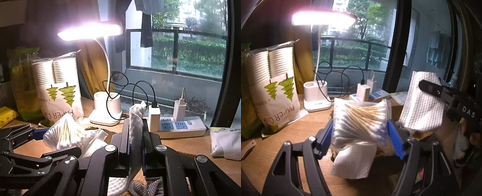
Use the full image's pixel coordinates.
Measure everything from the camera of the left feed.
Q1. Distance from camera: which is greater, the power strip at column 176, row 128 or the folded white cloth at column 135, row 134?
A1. The power strip.

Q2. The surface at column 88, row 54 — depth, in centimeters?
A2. 44.1 cm.

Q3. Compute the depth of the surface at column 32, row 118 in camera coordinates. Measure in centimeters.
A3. 40.6 cm.

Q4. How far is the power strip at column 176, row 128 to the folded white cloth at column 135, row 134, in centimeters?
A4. 28.9 cm.

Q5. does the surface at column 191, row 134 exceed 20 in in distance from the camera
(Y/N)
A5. N.

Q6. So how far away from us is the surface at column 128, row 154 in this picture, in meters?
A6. 0.082 m.

